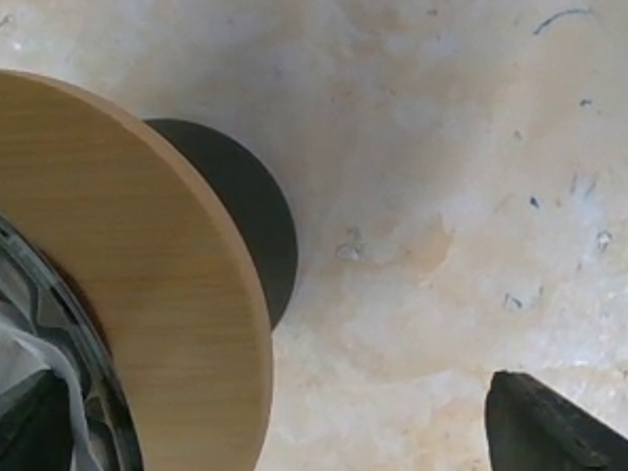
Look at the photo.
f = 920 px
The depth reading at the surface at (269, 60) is 30.7 cm.
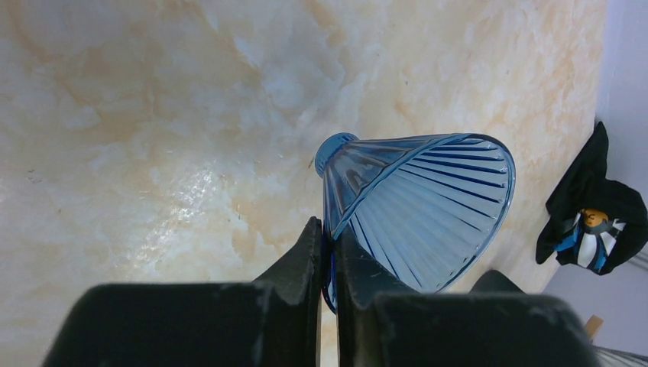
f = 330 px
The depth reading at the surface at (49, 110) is 12.4 cm.
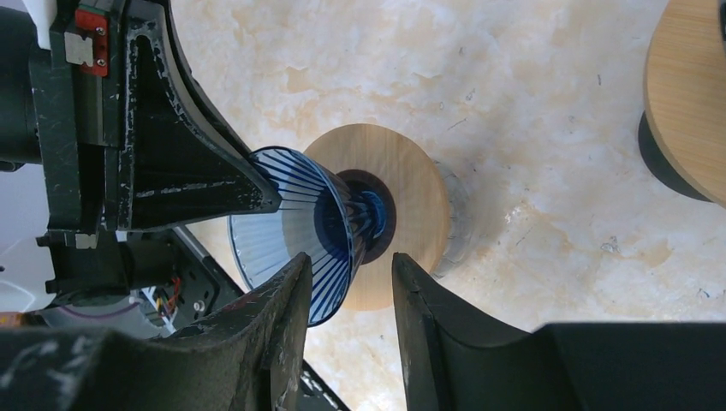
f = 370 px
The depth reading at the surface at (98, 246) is 40.5 cm.
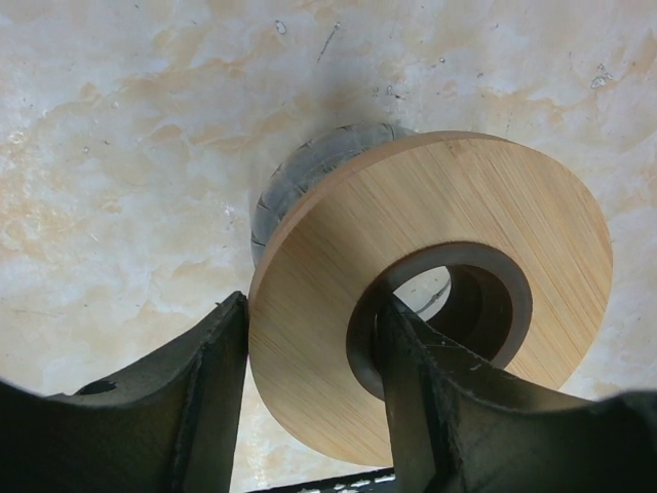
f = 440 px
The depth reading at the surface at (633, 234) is 28.3 cm.
